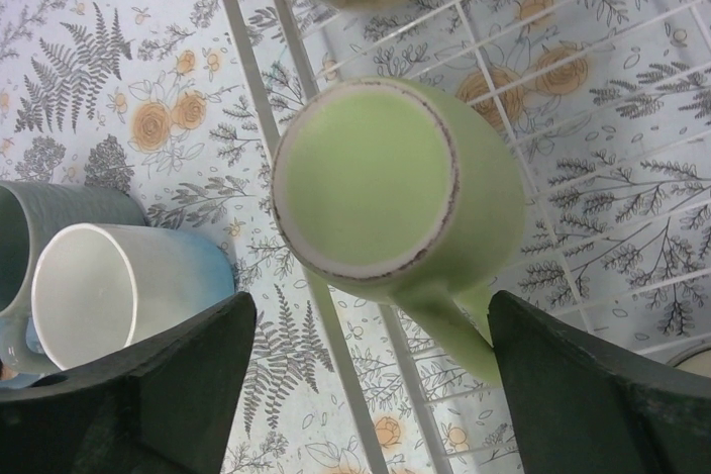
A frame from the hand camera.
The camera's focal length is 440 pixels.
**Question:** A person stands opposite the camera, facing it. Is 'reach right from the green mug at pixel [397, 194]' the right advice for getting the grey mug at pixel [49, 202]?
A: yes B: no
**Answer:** A

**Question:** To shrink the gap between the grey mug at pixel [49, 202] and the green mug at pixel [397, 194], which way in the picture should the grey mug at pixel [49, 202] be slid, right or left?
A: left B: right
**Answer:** B

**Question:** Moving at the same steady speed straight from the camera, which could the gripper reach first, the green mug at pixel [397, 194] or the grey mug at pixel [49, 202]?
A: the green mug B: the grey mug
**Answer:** A

